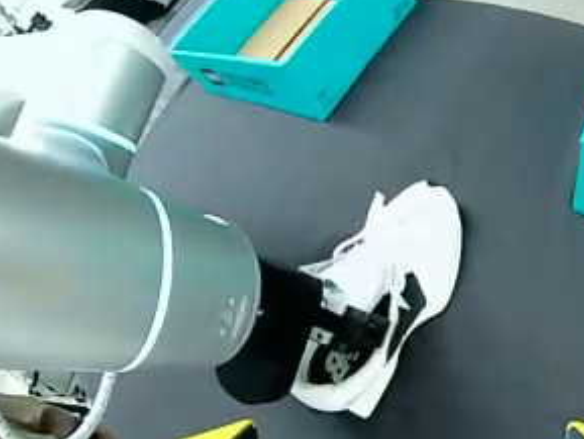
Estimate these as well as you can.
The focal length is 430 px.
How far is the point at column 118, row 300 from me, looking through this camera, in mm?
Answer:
The point at column 118, row 300 has a depth from the camera of 175 mm.
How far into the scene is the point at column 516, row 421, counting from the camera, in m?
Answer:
From the viewpoint of this photo, the point at column 516, row 421 is 0.357 m away.
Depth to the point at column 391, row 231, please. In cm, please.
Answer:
The z-distance from the camera to the point at column 391, row 231 is 45.1 cm.
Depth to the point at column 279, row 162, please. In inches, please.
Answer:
The distance from the camera to the point at column 279, row 162 is 27.0 in.
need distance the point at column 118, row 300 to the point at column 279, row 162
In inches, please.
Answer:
In the real scene, the point at column 118, row 300 and the point at column 279, row 162 are separated by 20.8 in, point to point.
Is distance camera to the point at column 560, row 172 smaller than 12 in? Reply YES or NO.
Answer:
NO.
